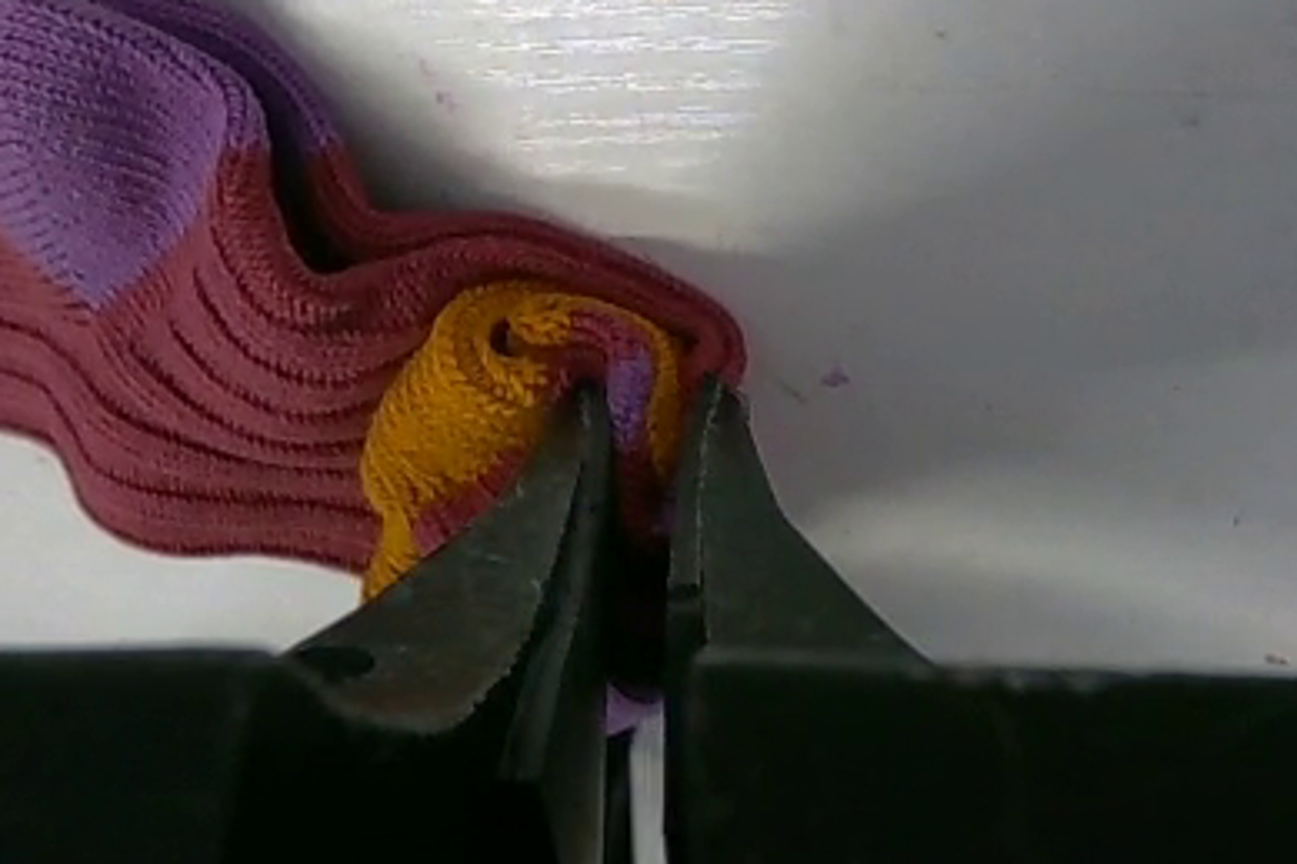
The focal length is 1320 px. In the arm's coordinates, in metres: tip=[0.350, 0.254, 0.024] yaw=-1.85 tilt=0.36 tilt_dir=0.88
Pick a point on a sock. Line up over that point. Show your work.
Sock: at (45, 198)
Where the gripper would land: (683, 367)
Error right in the image ≈ -0.076 m
Error up in the image ≈ 0.015 m
Image right, in the arm's axes = (cos(yaw), sin(yaw)) = (cos(-1.85), sin(-1.85)) = (-0.276, -0.961)
Image up, in the arm's axes = (-sin(yaw), cos(yaw)) = (0.961, -0.276)
Move = error right × image right + error up × image up = -0.076 × (-0.276, -0.961) + 0.015 × (0.961, -0.276) = (0.035, 0.069) m
New position = tip + move = (0.350, 0.254) + (0.035, 0.069) = (0.385, 0.323) m
Length of the move = √(0.035² + 0.069²) = 0.077 m
Lined up already (within 0.02 m)? 0.077 ≥ 0.02, so no
